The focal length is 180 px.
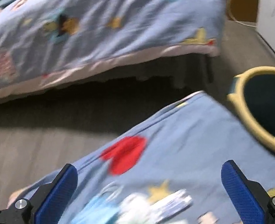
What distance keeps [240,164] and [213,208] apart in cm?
9.3

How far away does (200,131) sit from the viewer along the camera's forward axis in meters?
0.336

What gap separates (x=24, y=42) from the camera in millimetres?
545

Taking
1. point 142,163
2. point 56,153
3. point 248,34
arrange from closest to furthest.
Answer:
point 142,163
point 56,153
point 248,34

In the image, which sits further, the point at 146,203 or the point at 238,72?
the point at 238,72

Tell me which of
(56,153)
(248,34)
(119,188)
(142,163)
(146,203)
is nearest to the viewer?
(146,203)

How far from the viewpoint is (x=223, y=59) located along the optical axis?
2.831ft

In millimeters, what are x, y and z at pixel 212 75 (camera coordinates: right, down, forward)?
(265, -129, 600)

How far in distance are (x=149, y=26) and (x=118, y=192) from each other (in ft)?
1.236

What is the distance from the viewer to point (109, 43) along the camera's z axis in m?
0.485

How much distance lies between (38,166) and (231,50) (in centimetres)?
112.3

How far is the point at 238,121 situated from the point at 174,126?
135 mm

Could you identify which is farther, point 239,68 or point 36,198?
point 239,68

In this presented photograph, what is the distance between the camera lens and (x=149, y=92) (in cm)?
77.5

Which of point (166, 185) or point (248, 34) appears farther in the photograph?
point (248, 34)

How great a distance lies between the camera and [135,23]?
1.431 ft

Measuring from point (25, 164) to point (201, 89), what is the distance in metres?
0.761

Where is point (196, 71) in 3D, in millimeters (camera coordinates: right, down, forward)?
(188, -130, 552)

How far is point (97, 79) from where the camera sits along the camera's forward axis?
0.643 m

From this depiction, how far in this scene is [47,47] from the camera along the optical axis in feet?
1.785

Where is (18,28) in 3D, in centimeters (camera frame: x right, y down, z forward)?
(-45.4, -31.1, 52.7)

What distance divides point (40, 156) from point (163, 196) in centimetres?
58.8

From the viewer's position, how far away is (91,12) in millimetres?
470
